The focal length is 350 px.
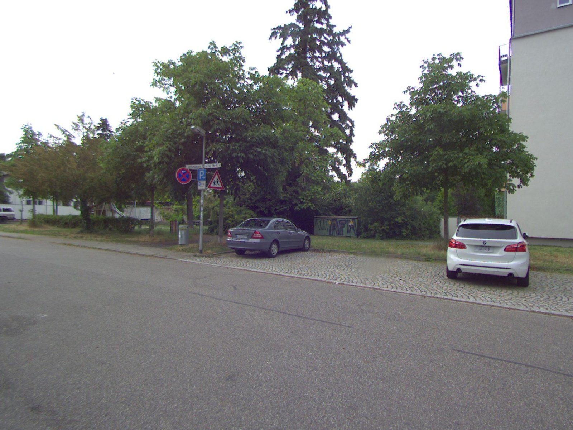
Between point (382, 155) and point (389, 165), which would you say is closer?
point (389, 165)

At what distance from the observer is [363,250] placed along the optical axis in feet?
46.4

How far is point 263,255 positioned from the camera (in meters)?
12.9

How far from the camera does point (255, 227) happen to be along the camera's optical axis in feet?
40.8

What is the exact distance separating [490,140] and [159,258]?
11.9 metres

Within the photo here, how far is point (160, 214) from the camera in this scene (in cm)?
4166

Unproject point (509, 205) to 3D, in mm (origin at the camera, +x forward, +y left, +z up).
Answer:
(21584, -13398, 574)

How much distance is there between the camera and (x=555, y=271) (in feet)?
33.7

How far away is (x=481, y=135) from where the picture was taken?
12717mm

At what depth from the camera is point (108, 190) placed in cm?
1917

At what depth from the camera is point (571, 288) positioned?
27.0 ft

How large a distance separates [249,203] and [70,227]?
42.1 feet

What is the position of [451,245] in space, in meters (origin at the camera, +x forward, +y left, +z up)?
(8.96, -4.13, -0.73)

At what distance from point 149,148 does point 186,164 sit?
2490 millimetres

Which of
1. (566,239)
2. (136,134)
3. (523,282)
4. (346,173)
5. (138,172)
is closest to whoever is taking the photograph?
(523,282)

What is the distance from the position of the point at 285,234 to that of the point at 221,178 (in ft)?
13.8

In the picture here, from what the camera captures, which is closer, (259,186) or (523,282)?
(523,282)

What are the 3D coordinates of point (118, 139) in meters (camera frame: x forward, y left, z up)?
(16.84, 8.11, 3.51)

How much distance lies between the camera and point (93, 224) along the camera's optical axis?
24642 mm

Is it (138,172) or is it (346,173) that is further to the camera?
(346,173)

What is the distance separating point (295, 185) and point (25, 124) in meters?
21.1

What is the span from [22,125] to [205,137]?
64.4 ft

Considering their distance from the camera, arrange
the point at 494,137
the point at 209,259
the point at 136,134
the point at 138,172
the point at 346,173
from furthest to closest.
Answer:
the point at 346,173 > the point at 138,172 > the point at 136,134 > the point at 494,137 > the point at 209,259
